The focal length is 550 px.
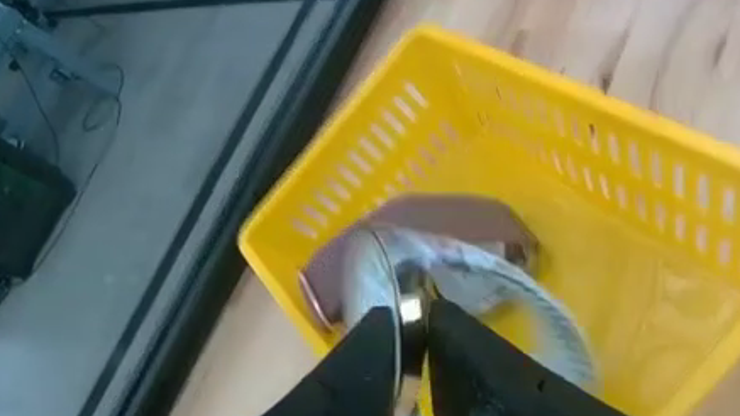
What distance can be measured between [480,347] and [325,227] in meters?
0.150

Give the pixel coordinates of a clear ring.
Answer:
(497, 293)

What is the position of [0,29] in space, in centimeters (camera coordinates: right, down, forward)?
(-192.4, -93.0, 284.8)

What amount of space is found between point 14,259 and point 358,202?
2.732m

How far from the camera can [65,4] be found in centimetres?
381.2

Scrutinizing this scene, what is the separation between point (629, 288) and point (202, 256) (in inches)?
8.13

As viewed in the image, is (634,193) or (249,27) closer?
(634,193)

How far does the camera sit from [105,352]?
185.2 cm

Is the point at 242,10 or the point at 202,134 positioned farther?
the point at 242,10

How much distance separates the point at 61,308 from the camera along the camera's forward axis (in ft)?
7.047

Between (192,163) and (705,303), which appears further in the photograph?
(192,163)

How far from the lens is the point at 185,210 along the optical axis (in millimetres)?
1948

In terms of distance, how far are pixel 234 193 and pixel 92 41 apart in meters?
3.478

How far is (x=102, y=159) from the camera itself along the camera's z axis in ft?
8.234

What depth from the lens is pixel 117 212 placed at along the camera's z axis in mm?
2228

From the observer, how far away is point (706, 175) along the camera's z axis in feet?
0.454

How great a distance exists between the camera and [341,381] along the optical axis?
7.1cm

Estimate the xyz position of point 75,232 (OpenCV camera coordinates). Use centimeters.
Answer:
(-128.2, 10.8, 235.8)
